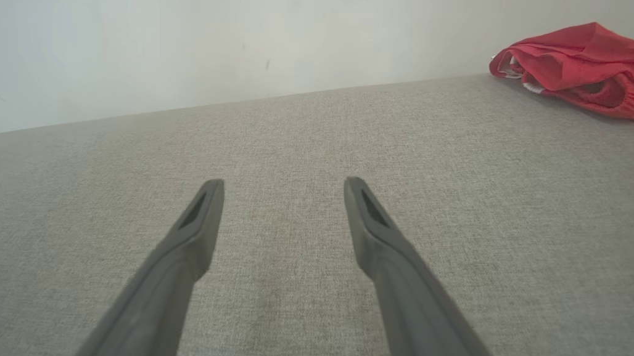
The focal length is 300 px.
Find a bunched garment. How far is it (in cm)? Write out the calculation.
Position in the image: (597, 72)
Edge pixels: (585, 108), (603, 27)
Size in pixels = √((603 - 585)² + (108 - 27)²) = 83 px
Physical size ≈ 6.3 cm
Depth = focal length × physical size / size in pixels = 300 × 6.3 / 83 = 22.8 cm
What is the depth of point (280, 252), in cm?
17.8
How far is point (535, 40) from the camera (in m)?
0.284
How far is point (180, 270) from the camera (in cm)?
7.8
